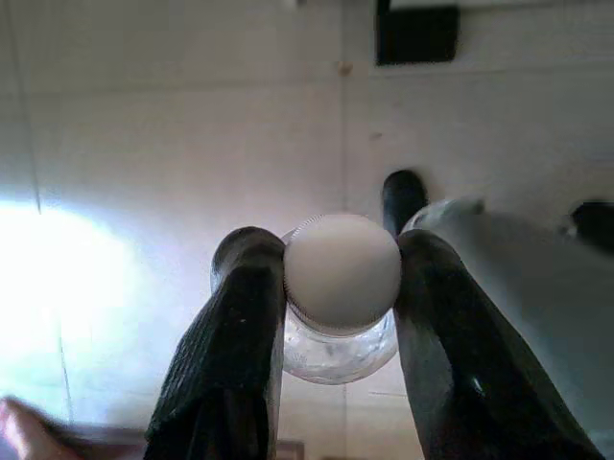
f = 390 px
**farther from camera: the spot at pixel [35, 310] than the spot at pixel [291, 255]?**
Yes

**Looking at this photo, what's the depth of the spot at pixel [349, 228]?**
In this image, the depth of the spot at pixel [349, 228] is roughly 9.3 cm.

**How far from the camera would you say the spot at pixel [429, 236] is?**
The spot at pixel [429, 236] sits 9.4 cm from the camera.

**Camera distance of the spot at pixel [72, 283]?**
From the viewpoint of this photo, the spot at pixel [72, 283] is 78.9 cm away.

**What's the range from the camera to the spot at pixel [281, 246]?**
From the viewpoint of this photo, the spot at pixel [281, 246] is 9.5 cm away.

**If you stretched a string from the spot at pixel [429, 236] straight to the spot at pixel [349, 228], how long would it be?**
The Euclidean distance from the spot at pixel [429, 236] to the spot at pixel [349, 228] measures 1.9 cm.

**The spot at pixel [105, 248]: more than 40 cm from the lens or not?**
Yes

